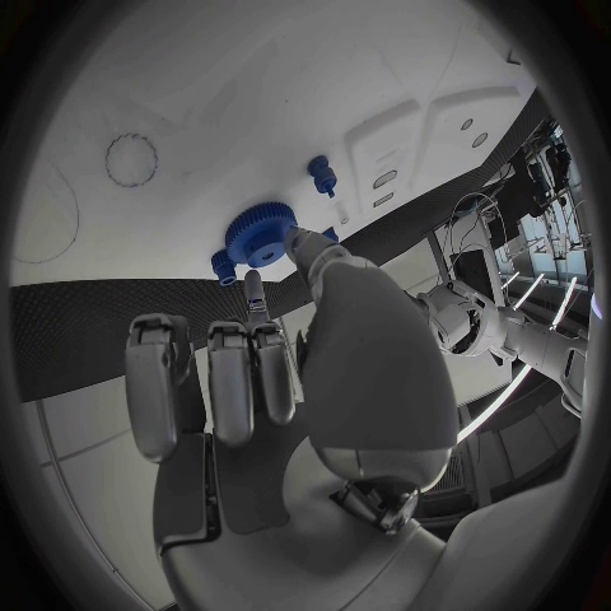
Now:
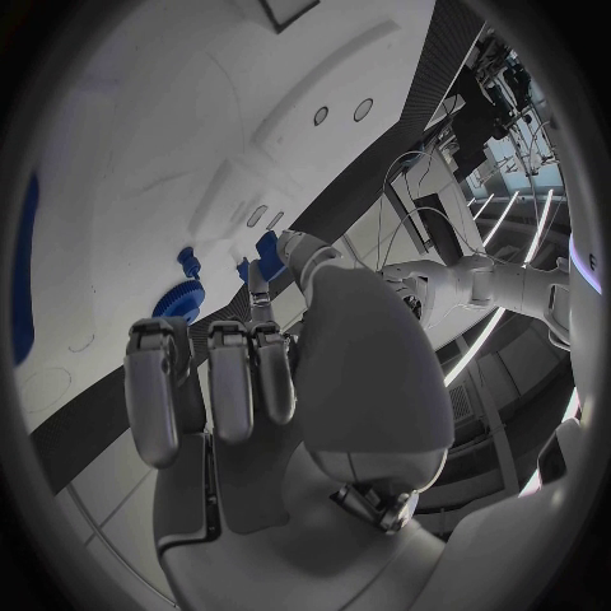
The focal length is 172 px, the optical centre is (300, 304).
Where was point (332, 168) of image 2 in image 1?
[433, 180]
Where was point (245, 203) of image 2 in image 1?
[390, 156]
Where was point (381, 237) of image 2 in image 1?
[414, 282]
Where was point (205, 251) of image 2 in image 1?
hidden
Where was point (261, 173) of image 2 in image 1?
[414, 139]
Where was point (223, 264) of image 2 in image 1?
[322, 218]
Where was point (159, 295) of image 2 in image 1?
[263, 198]
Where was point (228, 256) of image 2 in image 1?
[332, 211]
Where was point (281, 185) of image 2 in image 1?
[410, 165]
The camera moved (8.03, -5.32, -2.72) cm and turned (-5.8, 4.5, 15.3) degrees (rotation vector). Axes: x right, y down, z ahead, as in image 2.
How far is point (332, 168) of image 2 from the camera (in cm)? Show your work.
In image 1: (433, 180)
Lens distortion: too large to triangulate
Depth by eye: about 18.5 cm
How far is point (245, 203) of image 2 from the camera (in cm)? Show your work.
In image 1: (390, 156)
Lens distortion: too large to triangulate
Depth by eye: about 12.7 cm
